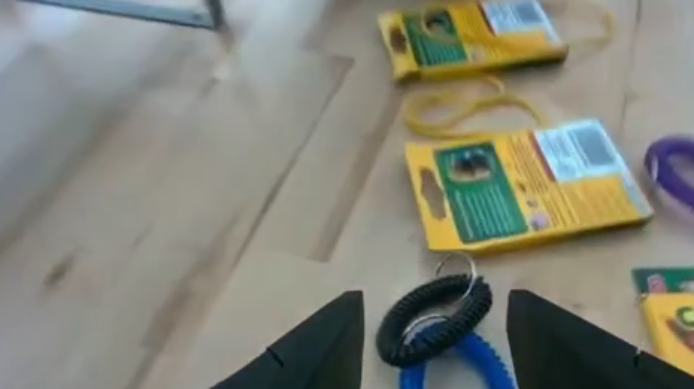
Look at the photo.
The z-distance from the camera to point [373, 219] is 25 centimeters.
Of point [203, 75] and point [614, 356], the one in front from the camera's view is point [614, 356].
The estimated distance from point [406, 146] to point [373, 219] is 4 centimeters.
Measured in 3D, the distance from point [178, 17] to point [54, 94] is 10 centimeters.
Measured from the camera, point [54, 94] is 34 centimeters away.
